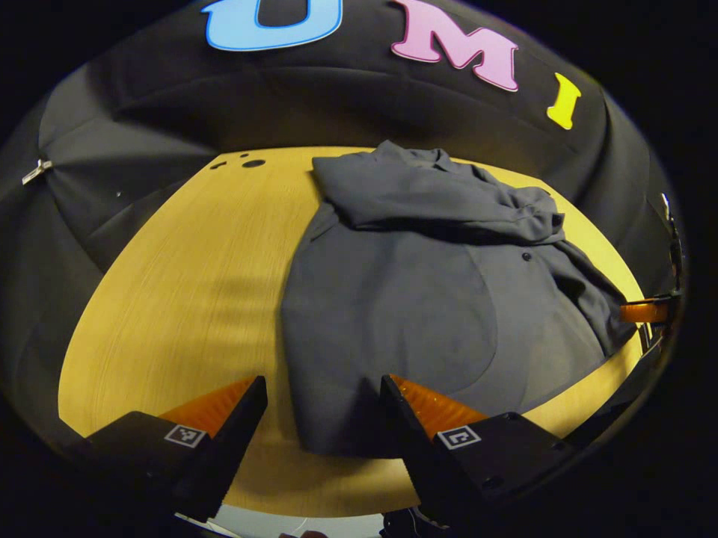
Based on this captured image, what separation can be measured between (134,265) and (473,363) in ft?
1.284

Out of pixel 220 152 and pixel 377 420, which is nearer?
pixel 377 420

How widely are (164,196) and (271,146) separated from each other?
1.129 feet

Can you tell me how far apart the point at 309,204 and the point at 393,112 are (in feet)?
1.307

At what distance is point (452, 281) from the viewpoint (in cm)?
23.2

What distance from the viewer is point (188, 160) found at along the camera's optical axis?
1.544 feet

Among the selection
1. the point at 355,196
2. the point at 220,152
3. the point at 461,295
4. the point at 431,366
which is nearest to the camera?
the point at 431,366

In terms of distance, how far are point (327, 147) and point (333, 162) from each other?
25.6 centimetres

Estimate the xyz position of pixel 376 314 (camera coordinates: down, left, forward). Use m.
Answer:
(0.043, -0.015, 0.195)

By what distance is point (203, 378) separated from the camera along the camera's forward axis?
133 mm

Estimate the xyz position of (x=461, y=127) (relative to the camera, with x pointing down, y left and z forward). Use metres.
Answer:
(-0.432, -0.297, 0.501)

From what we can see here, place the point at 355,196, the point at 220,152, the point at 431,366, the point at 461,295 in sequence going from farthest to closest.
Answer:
the point at 220,152
the point at 355,196
the point at 461,295
the point at 431,366

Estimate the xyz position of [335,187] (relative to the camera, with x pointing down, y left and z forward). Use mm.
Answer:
(-134, 31, 327)

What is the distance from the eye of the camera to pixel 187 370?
0.134 metres

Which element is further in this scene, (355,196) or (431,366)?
(355,196)

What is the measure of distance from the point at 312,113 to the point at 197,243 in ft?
1.488

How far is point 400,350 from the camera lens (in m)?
0.173

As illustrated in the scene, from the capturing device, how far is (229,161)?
48.0 cm

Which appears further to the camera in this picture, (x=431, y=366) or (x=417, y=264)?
(x=417, y=264)

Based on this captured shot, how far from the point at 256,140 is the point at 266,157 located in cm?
8.6

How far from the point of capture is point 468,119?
473mm

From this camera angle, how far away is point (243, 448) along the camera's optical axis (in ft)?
0.239

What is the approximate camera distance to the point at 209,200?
0.332m
